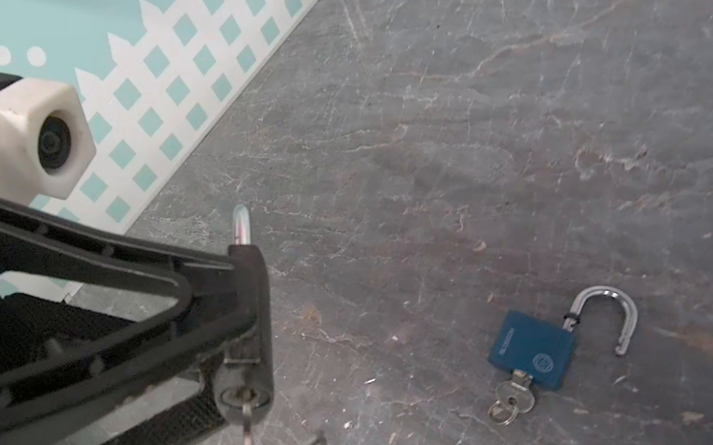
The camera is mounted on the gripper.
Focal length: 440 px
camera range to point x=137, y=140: 22.9 in
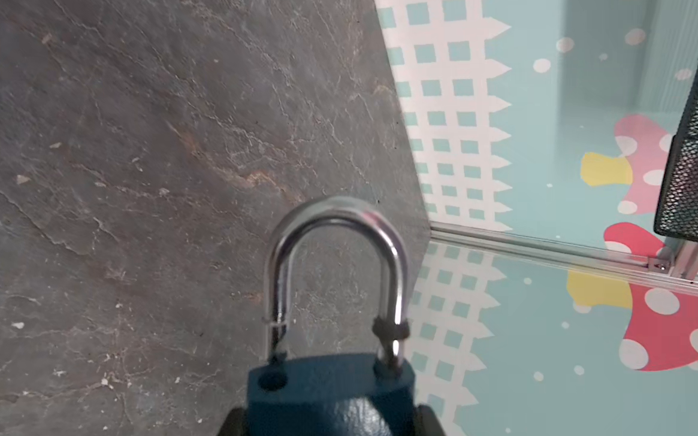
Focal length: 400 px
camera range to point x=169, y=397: 12.4 in
